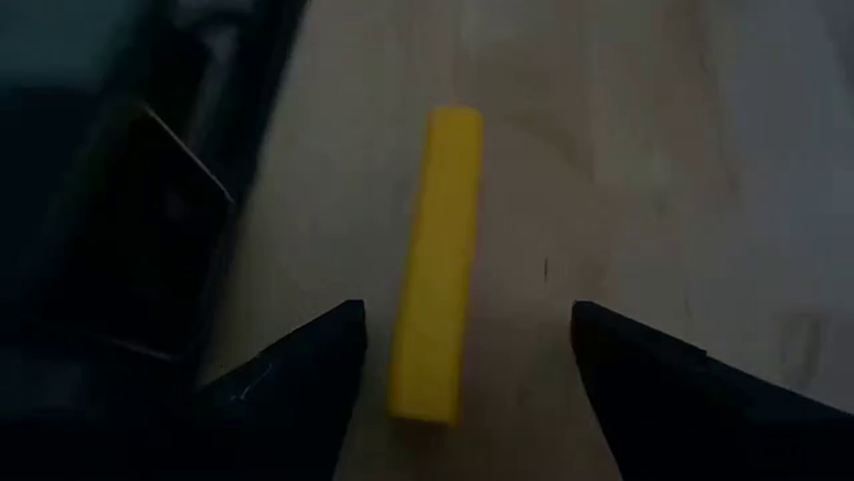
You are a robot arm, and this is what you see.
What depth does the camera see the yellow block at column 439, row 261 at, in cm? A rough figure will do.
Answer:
10 cm
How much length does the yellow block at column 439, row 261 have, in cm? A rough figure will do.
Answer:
8 cm
